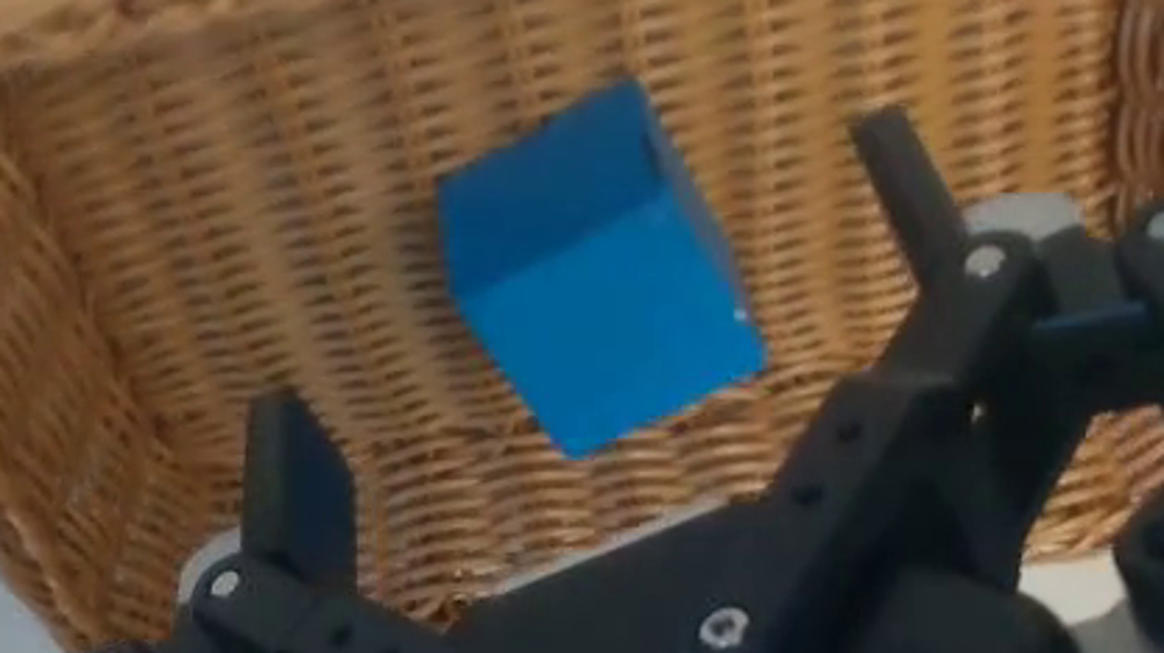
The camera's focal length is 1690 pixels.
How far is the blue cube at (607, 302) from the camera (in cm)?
36.9
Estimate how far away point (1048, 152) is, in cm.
39.0
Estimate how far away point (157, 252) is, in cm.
39.7
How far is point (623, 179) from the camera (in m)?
0.34
